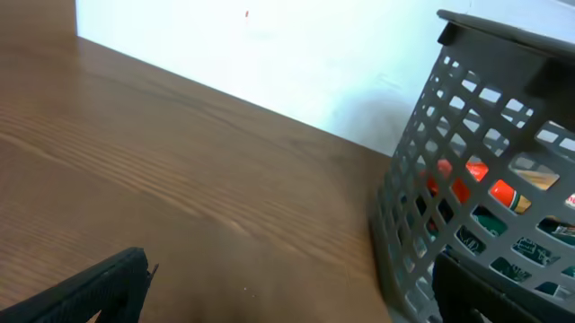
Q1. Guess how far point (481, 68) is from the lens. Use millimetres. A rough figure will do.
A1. 236mm

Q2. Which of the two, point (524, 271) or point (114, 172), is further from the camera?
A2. point (114, 172)

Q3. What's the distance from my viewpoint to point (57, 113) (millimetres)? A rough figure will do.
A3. 405mm

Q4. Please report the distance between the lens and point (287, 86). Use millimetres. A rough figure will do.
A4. 606mm

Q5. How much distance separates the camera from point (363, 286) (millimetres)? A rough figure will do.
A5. 333mm

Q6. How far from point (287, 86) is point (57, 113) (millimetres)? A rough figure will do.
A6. 389mm

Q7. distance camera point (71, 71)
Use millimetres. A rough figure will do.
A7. 507mm

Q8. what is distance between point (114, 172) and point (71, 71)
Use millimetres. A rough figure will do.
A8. 288mm

